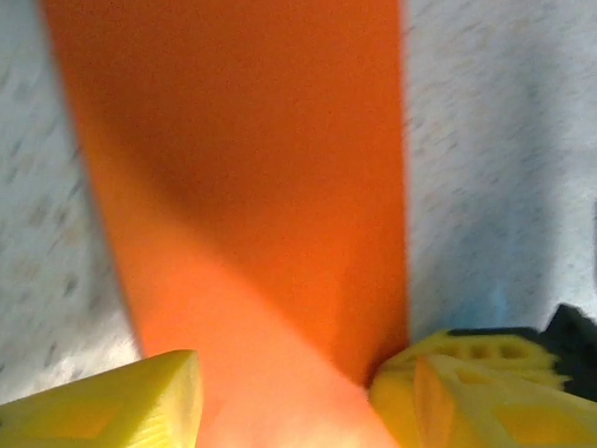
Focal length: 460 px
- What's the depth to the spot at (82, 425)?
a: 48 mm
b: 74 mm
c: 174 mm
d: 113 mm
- b: 74 mm
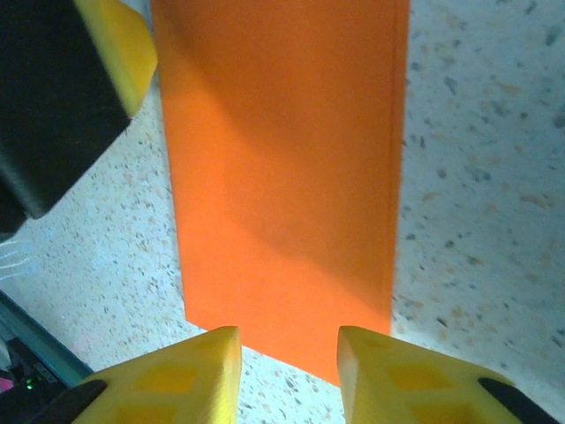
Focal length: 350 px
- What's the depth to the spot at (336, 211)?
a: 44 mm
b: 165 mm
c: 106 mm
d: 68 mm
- c: 106 mm
